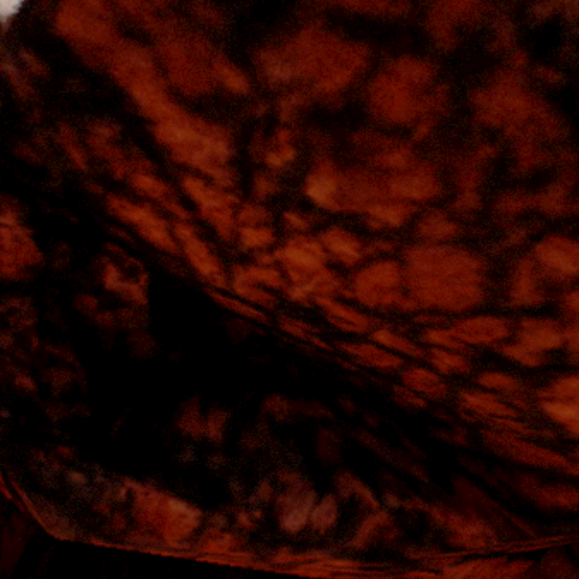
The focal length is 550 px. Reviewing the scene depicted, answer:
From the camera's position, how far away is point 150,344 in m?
4.66

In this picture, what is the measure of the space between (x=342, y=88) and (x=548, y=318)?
164 cm

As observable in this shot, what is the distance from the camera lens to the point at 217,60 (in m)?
2.34

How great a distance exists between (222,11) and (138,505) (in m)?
4.28

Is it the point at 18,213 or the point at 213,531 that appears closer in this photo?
the point at 18,213

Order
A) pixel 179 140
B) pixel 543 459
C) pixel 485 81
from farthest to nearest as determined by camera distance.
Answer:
pixel 543 459
pixel 179 140
pixel 485 81

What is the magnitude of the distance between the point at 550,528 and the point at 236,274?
9.93 feet

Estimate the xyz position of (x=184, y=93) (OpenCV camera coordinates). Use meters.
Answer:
(-0.52, -0.97, 2.57)

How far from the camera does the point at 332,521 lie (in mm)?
5065

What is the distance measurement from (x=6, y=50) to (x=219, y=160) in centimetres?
120

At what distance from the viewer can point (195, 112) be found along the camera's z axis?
2650mm

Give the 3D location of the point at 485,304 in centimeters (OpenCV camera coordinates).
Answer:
(104, 6, 303)

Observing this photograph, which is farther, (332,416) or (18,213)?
(332,416)

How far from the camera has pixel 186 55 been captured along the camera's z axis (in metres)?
2.36

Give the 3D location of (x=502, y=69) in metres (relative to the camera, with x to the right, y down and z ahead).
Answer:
(0.83, -0.86, 2.07)

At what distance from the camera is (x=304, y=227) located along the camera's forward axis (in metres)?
3.09

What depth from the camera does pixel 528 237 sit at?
2.60 meters

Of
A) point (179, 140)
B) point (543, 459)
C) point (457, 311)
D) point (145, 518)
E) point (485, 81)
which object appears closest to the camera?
point (485, 81)

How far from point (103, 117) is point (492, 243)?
2.10 m

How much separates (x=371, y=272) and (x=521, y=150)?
3.73ft

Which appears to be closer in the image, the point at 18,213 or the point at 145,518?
the point at 18,213

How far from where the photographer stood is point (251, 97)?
96.0 inches

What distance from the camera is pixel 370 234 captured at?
115 inches
